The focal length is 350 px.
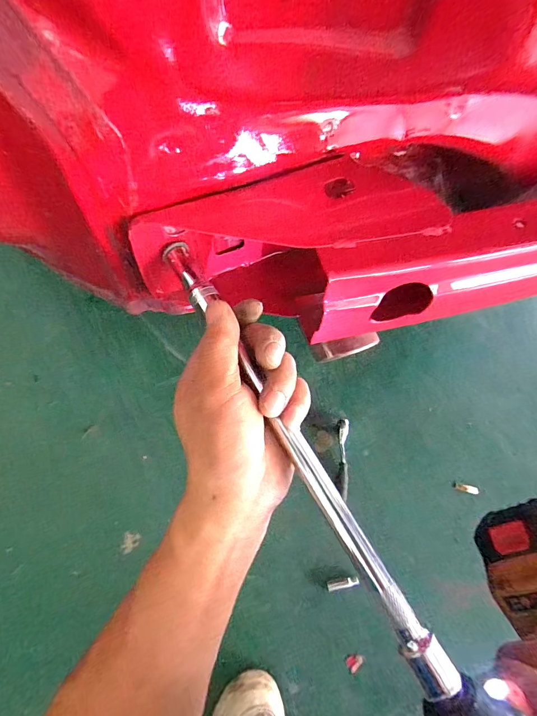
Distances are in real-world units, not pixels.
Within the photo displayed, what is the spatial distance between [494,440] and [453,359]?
17.6 centimetres

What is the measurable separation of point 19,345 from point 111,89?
69.6cm

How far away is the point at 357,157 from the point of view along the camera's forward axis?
0.279 meters

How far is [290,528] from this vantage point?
0.577 m

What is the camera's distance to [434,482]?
2.079 ft

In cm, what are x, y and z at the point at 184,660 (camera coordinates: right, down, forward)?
(-4.9, 17.7, 20.2)

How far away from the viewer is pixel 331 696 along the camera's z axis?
0.493 m

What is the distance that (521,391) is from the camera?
2.376 ft

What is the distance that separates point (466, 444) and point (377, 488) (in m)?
0.199

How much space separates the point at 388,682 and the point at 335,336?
1.756 feet

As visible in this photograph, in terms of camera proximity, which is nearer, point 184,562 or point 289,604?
point 184,562

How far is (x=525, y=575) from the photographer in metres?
0.267

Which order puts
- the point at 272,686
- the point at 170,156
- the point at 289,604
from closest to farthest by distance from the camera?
the point at 170,156 < the point at 272,686 < the point at 289,604

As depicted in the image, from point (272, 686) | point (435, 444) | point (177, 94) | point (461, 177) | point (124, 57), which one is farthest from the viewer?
point (435, 444)

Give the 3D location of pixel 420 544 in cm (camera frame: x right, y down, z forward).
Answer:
(25.5, 31.4, 58.0)

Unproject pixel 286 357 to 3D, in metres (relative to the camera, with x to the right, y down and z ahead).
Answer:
(0.011, -0.001, 0.225)

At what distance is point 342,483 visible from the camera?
0.607 metres

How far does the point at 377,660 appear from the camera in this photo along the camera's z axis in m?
0.502

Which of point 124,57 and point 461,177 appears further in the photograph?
point 461,177

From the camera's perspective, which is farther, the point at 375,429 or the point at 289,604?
the point at 375,429

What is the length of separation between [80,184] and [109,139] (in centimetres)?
3.3

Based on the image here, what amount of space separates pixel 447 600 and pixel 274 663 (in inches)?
11.21

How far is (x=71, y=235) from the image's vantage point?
247 mm
